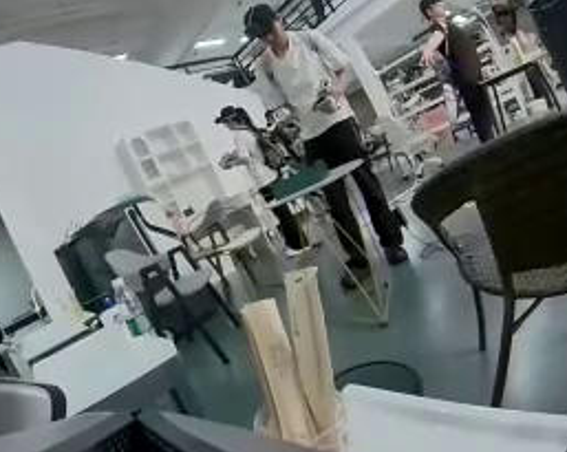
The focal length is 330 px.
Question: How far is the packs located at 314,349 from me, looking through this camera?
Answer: Approximately 13.3 in

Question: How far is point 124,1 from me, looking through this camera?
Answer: Approximately 208.5 in

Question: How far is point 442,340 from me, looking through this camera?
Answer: Approximately 47.4 in

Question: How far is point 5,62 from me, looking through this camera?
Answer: Approximately 95.8 in

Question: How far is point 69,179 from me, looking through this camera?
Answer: Approximately 100.6 in

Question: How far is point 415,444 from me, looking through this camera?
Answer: Approximately 12.4 in

